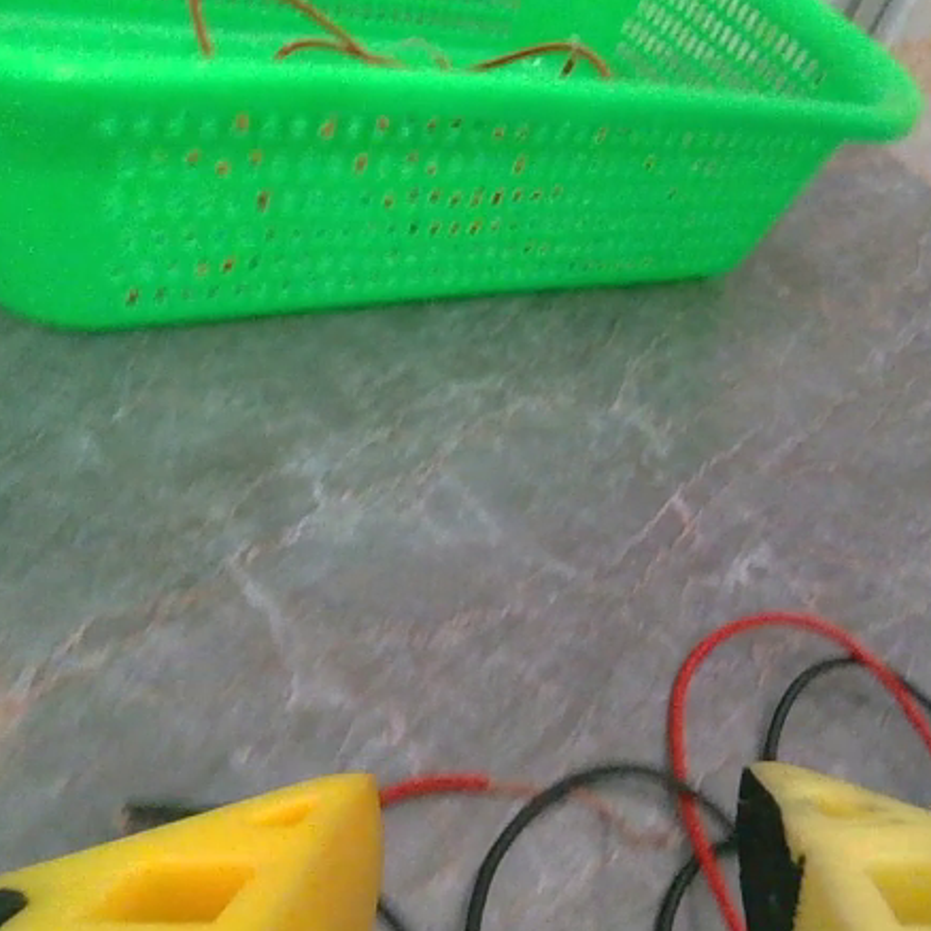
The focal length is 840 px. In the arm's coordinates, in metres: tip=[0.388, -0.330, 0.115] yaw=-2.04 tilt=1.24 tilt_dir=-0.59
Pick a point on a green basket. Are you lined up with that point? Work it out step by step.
Green basket: pixel (113, 177)
Where the gripper would land if lowered vertically: below the image
Gap right in the image ≈ -0.100 m
Gap up in the image ≈ 0.152 m
Image right, in the arm's axes = (cos(yaw), sin(yaw)) = (cos(-2.04), sin(-2.04)) = (-0.452, -0.892)
Image up, in the arm's axes = (-sin(yaw), cos(yaw)) = (0.892, -0.452)
Move = gap right × image right + gap up × image up = -0.100 × (-0.452, -0.892) + 0.152 × (0.892, -0.452) = (0.181, 0.020) m
New position = tip + move = (0.388, -0.330) + (0.181, 0.020) = (0.569, -0.310) m
Length of the move = √(0.181² + 0.020²) = 0.182 m
Lined up (within 0.02 m)? 0.182 ≥ 0.02, so no
